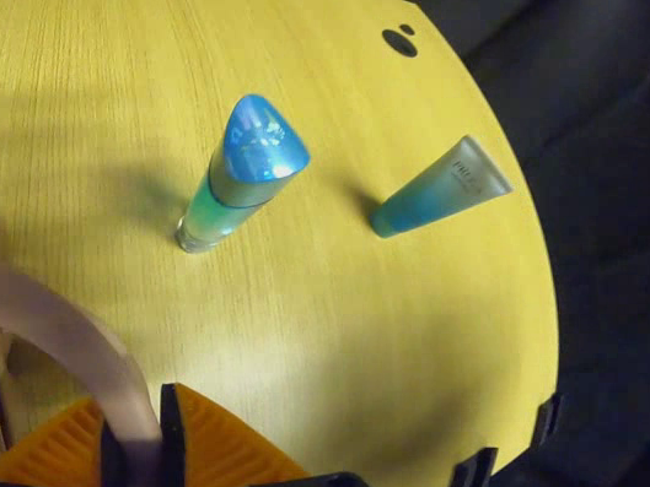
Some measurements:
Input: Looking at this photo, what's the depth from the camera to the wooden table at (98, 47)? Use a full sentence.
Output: The wooden table at (98, 47) lies at roughly 0.259 meters from the camera.
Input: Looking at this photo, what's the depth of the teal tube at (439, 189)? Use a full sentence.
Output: The teal tube at (439, 189) lies at roughly 0.279 meters from the camera.
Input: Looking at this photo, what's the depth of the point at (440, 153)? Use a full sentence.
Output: The point at (440, 153) lies at roughly 0.438 meters from the camera.
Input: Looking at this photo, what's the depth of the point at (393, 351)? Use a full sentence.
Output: The point at (393, 351) lies at roughly 0.329 meters from the camera.
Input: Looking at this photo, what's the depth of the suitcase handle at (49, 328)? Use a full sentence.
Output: The suitcase handle at (49, 328) lies at roughly 0.088 meters from the camera.
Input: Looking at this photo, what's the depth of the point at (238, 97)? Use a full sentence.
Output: The point at (238, 97) lies at roughly 0.313 meters from the camera.
